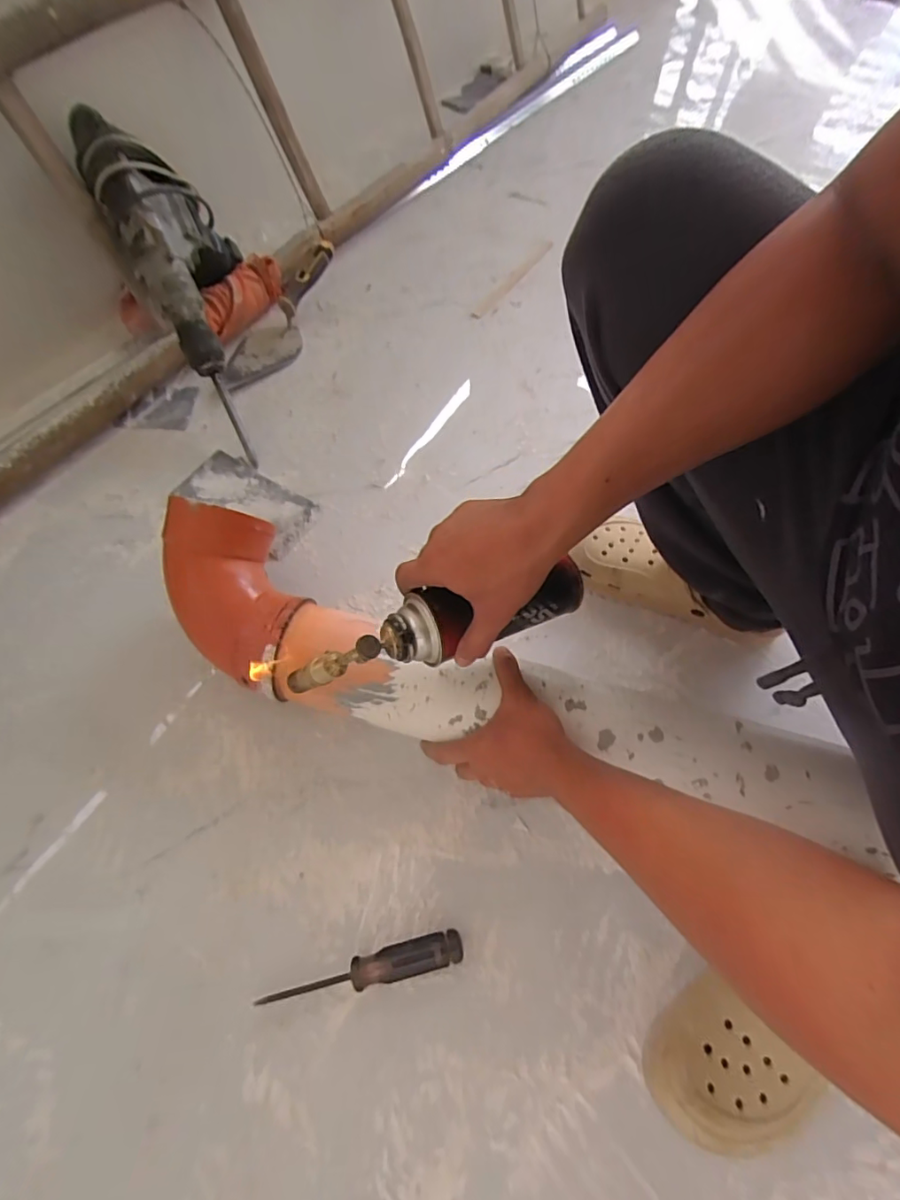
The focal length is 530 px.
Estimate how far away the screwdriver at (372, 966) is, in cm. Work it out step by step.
Opposite edges: (254, 1005), (462, 943)
True size parallel to the image plane ≈ 19.8 cm
Apparent size = √((462 - 254)² + (1005 - 943)²) = 217 px
Depth = focal length × true size / apparent size = 530 × 19.8 / 217 = 48.4 cm
